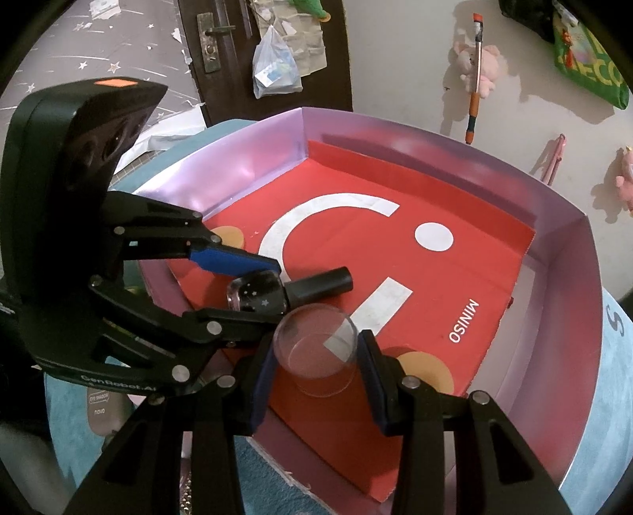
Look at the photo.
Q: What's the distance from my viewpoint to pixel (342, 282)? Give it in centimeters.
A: It's about 14.7 centimeters away.
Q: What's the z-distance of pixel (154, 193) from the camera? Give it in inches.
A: I'd say 7.1 inches.
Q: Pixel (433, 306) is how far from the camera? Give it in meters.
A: Looks like 0.141 meters.
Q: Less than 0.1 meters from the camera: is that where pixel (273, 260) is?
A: no
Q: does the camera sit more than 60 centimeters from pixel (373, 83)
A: yes
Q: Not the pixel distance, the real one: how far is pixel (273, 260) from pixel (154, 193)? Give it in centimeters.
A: Roughly 14.0 centimeters.
